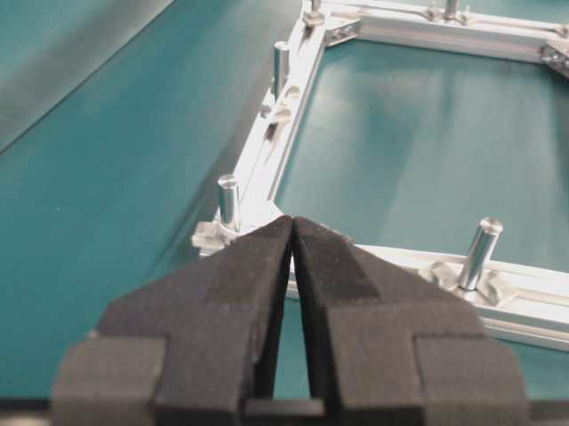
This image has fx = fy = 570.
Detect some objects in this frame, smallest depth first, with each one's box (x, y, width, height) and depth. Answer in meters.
- silver metal peg: [458, 217, 45, 73], 0.314 m
- silver metal peg: [218, 174, 23, 58], 0.322 m
- silver aluminum frame: [192, 0, 377, 351], 0.333 m
- silver metal peg: [273, 41, 17, 58], 0.421 m

